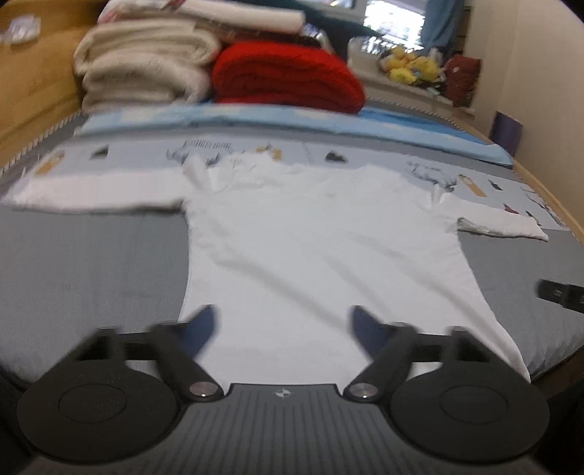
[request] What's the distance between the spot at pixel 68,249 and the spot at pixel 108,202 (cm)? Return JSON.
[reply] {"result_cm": 12.6}
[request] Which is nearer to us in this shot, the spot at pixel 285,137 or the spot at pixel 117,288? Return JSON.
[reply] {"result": "spot at pixel 117,288"}
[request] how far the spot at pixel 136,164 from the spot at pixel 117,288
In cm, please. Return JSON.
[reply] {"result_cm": 35.6}
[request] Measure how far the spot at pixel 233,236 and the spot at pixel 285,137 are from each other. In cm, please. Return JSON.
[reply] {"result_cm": 43.9}
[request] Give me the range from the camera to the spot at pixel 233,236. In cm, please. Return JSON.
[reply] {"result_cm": 38.4}
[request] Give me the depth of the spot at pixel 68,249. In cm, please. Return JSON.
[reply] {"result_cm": 32.3}
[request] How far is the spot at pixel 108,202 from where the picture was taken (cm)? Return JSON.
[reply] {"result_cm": 41.5}
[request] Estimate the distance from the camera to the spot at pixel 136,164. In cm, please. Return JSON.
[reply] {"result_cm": 52.5}
